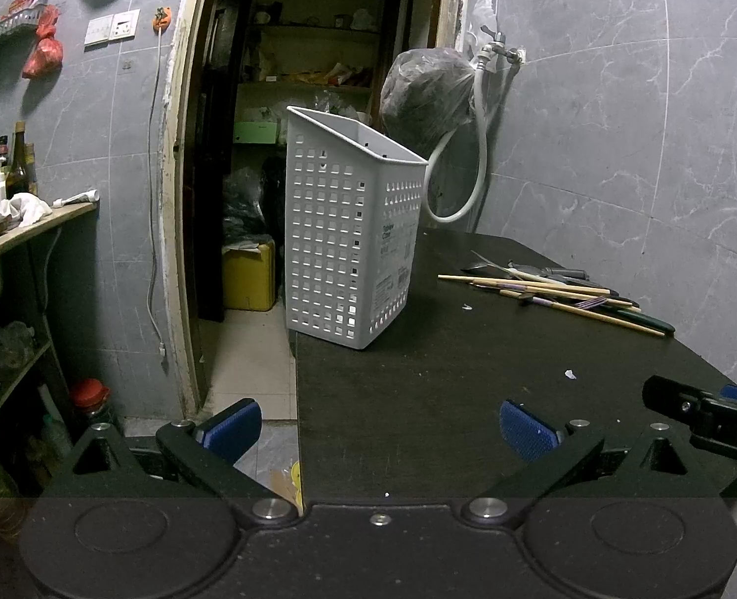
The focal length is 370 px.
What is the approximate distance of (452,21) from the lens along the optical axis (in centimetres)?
80.1

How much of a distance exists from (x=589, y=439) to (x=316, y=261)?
0.218 m

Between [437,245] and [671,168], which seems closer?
[671,168]

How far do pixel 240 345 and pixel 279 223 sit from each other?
25.83 inches

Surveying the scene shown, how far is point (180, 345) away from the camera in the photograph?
3.334ft

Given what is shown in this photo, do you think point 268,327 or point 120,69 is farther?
point 268,327

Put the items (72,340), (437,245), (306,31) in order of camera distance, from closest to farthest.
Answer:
(437,245) < (72,340) < (306,31)

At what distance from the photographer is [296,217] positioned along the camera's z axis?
258 millimetres

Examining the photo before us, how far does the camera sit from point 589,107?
52.0 cm

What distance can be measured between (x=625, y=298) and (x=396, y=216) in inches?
16.47

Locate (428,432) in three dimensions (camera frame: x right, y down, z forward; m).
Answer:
(0.034, 0.076, 0.200)

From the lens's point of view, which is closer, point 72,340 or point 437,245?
point 437,245

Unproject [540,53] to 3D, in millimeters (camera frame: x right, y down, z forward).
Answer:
(380, -560, 627)

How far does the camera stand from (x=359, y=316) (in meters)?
0.264

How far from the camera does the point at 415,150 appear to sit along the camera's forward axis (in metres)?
0.837

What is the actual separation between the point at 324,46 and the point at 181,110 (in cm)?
141.4

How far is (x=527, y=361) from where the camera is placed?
28.6 cm

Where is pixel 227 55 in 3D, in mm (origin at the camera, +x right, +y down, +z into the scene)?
(-638, -1102, 1306)

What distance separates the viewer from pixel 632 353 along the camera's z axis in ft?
1.047

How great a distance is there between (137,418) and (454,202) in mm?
1228

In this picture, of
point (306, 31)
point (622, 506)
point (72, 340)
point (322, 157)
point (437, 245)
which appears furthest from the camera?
point (306, 31)

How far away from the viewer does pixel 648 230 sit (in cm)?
42.4

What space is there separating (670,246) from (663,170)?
0.373 ft
